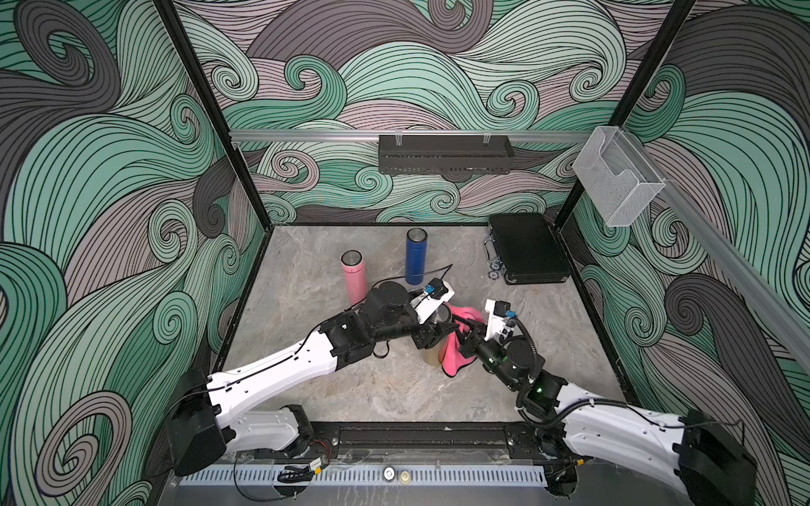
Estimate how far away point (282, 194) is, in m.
1.17
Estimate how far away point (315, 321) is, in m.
0.97
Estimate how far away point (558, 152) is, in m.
1.04
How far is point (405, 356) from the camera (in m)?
0.90
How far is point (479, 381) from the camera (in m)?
0.85
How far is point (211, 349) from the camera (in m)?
0.92
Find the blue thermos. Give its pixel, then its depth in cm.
(415, 238), 90.1 cm
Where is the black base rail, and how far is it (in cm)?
(335, 440), 74.4 cm
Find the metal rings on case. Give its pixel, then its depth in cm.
(491, 251), 114.6 cm
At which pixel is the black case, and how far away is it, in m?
(516, 237), 1.153 m
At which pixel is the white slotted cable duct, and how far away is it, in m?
(479, 476), 0.706 m
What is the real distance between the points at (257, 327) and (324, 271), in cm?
27.8
